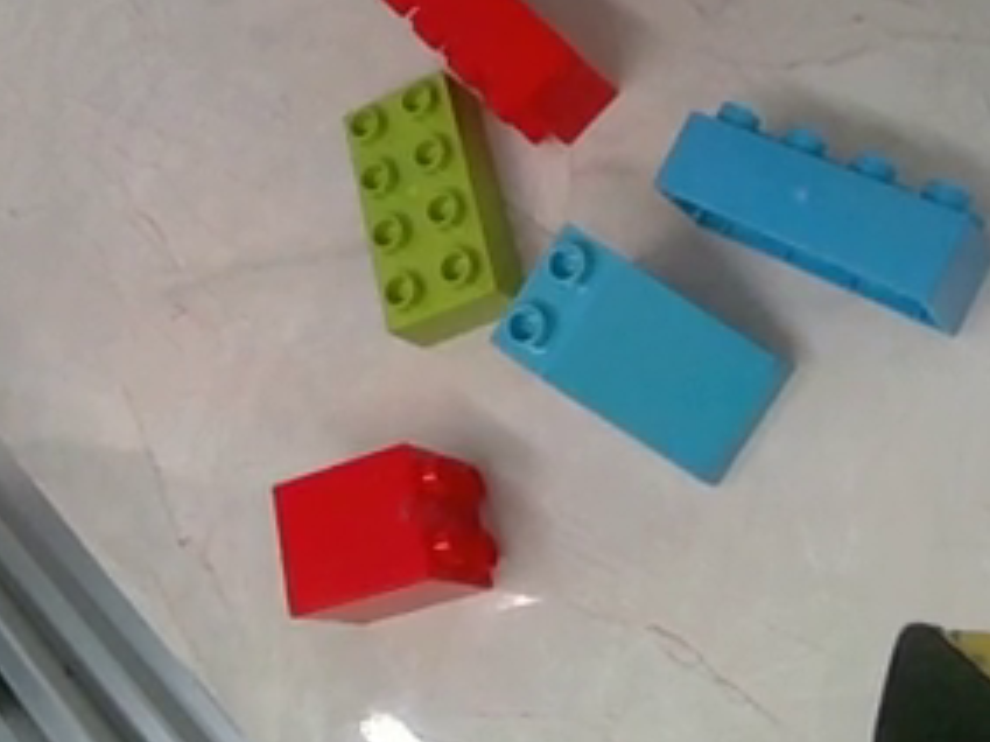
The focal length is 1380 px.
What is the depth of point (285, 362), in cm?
37.9
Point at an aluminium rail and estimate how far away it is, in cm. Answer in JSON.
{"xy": [50, 642], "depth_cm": 39.6}
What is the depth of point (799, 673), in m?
0.28
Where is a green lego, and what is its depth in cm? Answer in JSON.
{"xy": [432, 204], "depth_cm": 34.4}
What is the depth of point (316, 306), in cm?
37.9
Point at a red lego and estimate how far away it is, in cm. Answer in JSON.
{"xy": [383, 533], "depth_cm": 31.0}
